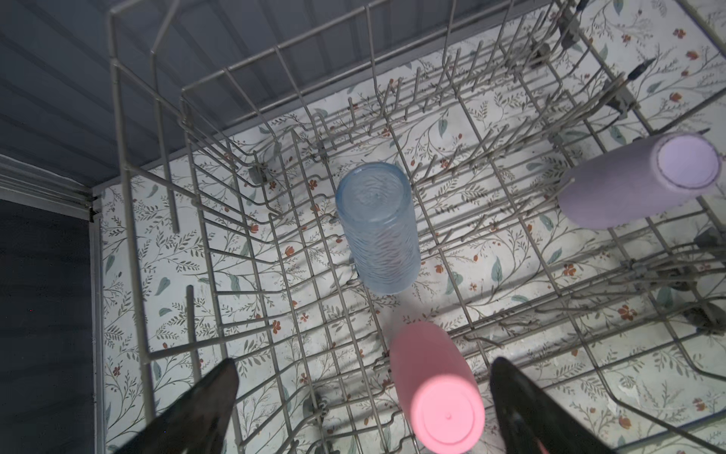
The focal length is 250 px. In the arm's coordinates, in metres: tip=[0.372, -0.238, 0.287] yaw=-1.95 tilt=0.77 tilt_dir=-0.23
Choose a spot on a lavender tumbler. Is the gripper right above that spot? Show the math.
Lavender tumbler: pixel (661, 171)
Spot straight below the gripper: (390, 324)
Gap right in the picture ≈ 0.234 m
Gap up in the picture ≈ 0.122 m
Picture right, in the arm's axes = (cos(yaw), sin(yaw)) = (cos(-1.95), sin(-1.95)) = (-0.370, -0.929)
Picture up, in the arm's axes = (-sin(yaw), cos(yaw)) = (0.929, -0.370)
Move = gap right * picture right + gap up * picture up = 0.234 * (-0.370, -0.929) + 0.122 * (0.929, -0.370) = (0.027, -0.263) m
Goal = tip + move = (0.372, -0.238) + (0.027, -0.263) = (0.399, -0.501) m
Distance to move = sqrt(0.027^2 + (-0.263)^2) = 0.264 m
Lined up (within 0.02 m)? 0.264 >= 0.02, so no
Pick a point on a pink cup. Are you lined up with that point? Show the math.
Pink cup: pixel (439, 399)
Spot straight below the gripper: (390, 324)
Gap right in the picture ≈ 0.043 m
Gap up in the picture ≈ -0.044 m
Picture right, in the arm's axes = (cos(yaw), sin(yaw)) = (cos(-1.95), sin(-1.95)) = (-0.370, -0.929)
Picture up, in the arm's axes = (-sin(yaw), cos(yaw)) = (0.929, -0.370)
Move = gap right * picture right + gap up * picture up = 0.043 * (-0.370, -0.929) + (-0.044) * (0.929, -0.370) = (-0.057, -0.024) m
Goal = tip + move = (0.372, -0.238) + (-0.057, -0.024) = (0.315, -0.262) m
Distance to move = sqrt((-0.057)^2 + (-0.024)^2) = 0.062 m
Lined up (within 0.02 m)? 0.062 >= 0.02, so no
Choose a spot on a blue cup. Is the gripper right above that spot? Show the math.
Blue cup: pixel (374, 201)
Spot straight below the gripper: (390, 324)
Gap right in the picture ≈ -0.003 m
Gap up in the picture ≈ 0.101 m
Picture right, in the arm's axes = (cos(yaw), sin(yaw)) = (cos(-1.95), sin(-1.95)) = (-0.370, -0.929)
Picture up, in the arm's axes = (-sin(yaw), cos(yaw)) = (0.929, -0.370)
Move = gap right * picture right + gap up * picture up = -0.003 * (-0.370, -0.929) + 0.101 * (0.929, -0.370) = (0.095, -0.035) m
Goal = tip + move = (0.372, -0.238) + (0.095, -0.035) = (0.467, -0.273) m
Distance to move = sqrt(0.095^2 + (-0.035)^2) = 0.101 m
Lined up (within 0.02 m)? 0.101 >= 0.02, so no
